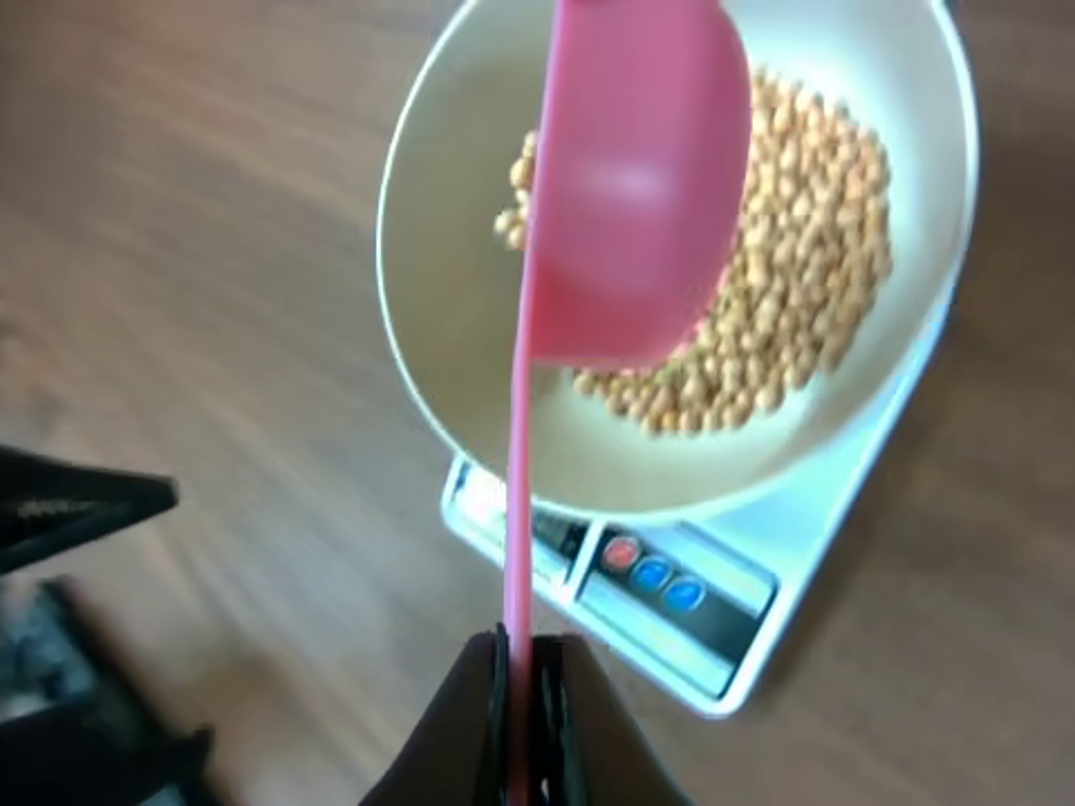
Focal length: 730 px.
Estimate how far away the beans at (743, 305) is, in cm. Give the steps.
Actual size ≈ 10.8 cm
Edges: (667, 436), (853, 121)
Size in pixels = √((853 − 667)² + (436 − 121)²) = 366 px
Distance from the camera = focal length × actual size / size in pixels = 730 × 10.8 / 366 = 21.5 cm
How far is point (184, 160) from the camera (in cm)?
47.6
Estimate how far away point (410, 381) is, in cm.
22.6
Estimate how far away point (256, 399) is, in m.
0.431
